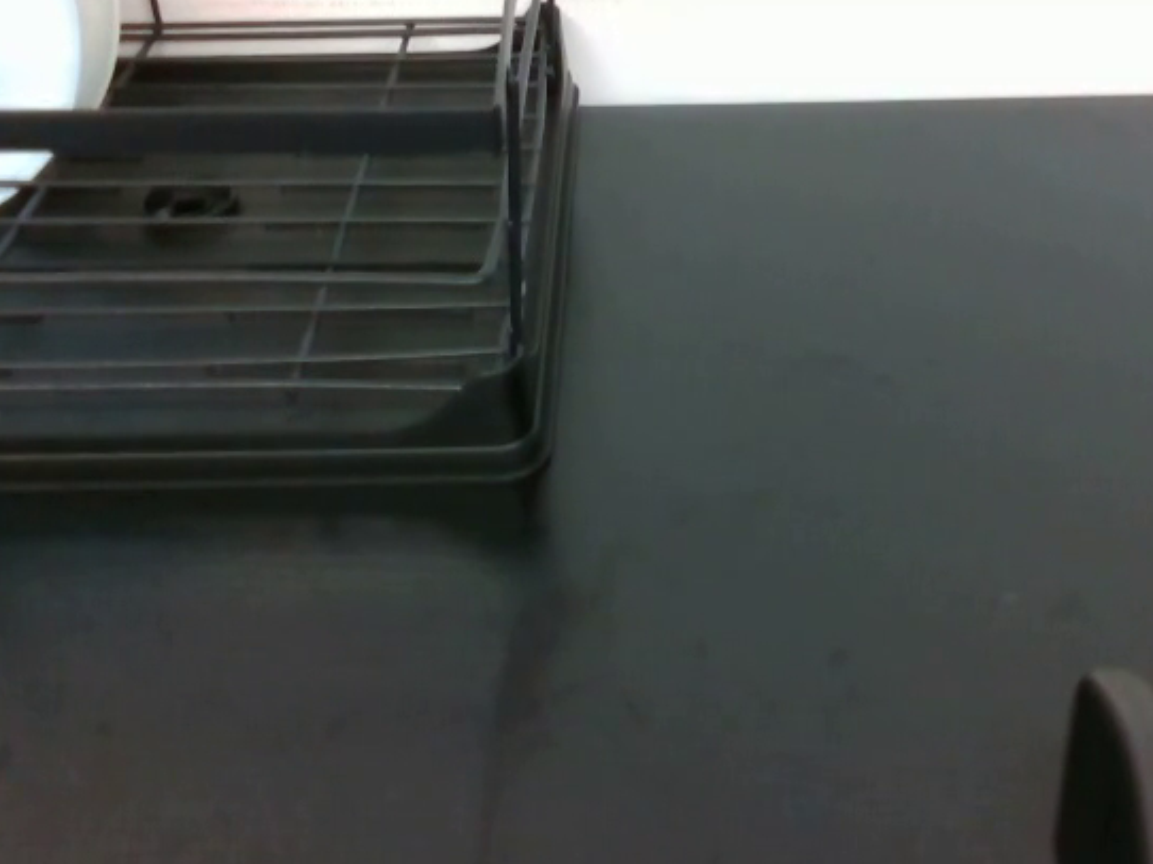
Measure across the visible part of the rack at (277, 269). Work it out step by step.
Actual span ≈ 21.9 cm
Opposite edges: (15, 186), (571, 186)
Span in the image = 571 - 15 = 556 px
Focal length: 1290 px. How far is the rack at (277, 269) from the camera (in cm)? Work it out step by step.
Distance = focal length × actual span / span in the image = 1290 × 21.9 / 556 = 50.8 cm
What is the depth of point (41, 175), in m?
0.536
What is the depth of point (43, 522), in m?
0.403
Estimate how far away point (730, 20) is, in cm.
63.1
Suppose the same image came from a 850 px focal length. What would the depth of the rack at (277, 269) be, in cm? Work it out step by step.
Distance = focal length × actual span / span in the image = 850 × 21.9 / 556 = 33.5 cm
